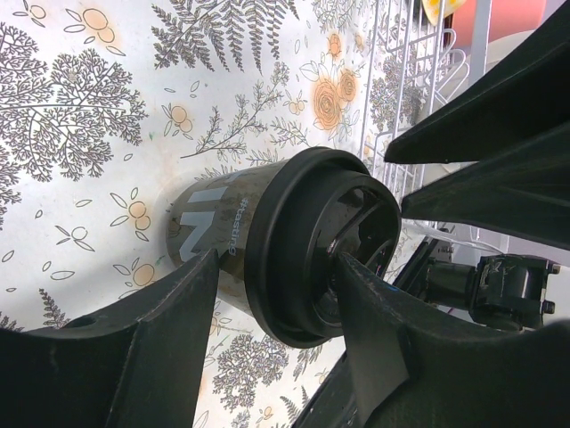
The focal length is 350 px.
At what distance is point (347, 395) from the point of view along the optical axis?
14.57 inches

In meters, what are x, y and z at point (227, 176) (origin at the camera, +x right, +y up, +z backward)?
(-0.027, 0.022, -0.186)

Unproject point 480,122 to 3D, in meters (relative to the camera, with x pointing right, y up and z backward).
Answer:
(0.087, 0.041, -0.149)

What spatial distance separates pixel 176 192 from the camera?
0.682ft

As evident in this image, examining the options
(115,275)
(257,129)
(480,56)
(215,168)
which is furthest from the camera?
(480,56)

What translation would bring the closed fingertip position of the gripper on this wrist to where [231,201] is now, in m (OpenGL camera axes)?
(-0.019, 0.025, -0.006)

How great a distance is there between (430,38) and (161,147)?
0.438 meters

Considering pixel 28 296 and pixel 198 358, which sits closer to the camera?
pixel 198 358

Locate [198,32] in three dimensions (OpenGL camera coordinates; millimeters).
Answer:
(-49, 113, -212)

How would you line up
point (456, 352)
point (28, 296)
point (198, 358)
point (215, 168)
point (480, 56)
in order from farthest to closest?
1. point (480, 56)
2. point (215, 168)
3. point (28, 296)
4. point (198, 358)
5. point (456, 352)

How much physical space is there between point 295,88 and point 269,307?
20.3 cm

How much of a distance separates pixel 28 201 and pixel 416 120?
43.3cm

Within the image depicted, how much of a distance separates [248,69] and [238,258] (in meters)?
0.158

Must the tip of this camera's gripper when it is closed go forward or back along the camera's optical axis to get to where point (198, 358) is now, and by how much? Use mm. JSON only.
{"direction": "back", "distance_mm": 35}

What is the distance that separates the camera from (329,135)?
0.317 m

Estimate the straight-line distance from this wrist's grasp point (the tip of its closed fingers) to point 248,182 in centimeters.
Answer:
3.6

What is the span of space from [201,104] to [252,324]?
15.8 centimetres

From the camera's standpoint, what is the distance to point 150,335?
0.072 meters

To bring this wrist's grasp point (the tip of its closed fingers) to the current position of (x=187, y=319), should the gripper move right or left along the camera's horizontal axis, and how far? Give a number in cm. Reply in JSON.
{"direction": "left", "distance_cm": 2.5}

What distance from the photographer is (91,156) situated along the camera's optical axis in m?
0.172

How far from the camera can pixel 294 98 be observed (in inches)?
11.01

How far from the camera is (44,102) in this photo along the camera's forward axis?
156mm

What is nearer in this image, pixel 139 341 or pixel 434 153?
pixel 139 341

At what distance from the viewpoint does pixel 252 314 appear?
0.145 m

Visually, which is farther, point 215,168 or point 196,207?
point 215,168

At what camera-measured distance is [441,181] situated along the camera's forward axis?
13.8 cm

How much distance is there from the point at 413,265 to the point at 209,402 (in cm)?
34.6
